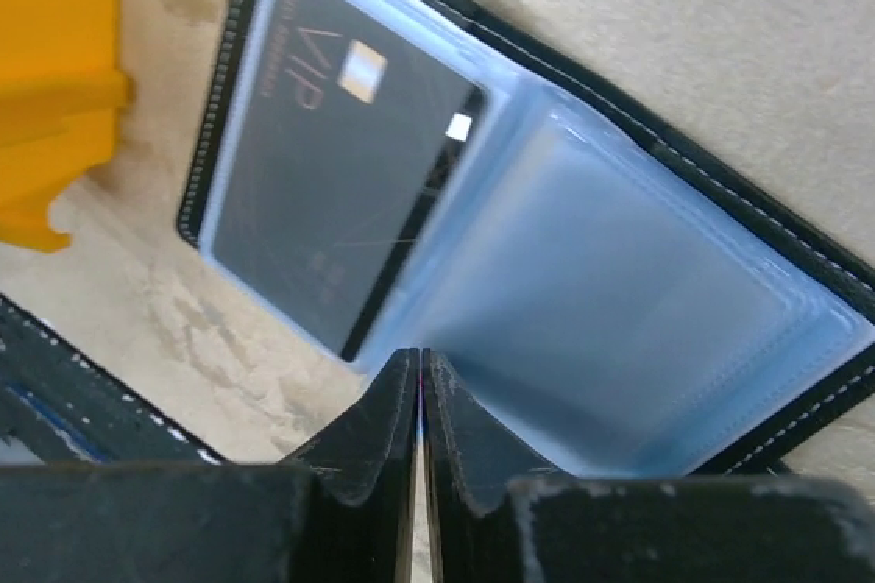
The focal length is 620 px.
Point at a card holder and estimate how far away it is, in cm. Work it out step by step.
Position in the image: (446, 187)
Endpoints: (218, 59), (808, 433)
Size in pixels = √((808 − 218)² + (433 − 59)²) = 699 px
True size ≈ 15.8 cm
Depth = focal length × true size / size in pixels = 620 × 15.8 / 699 = 14.0 cm
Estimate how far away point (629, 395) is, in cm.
12.9
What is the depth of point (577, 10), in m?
0.12
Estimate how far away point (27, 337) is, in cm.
32.3
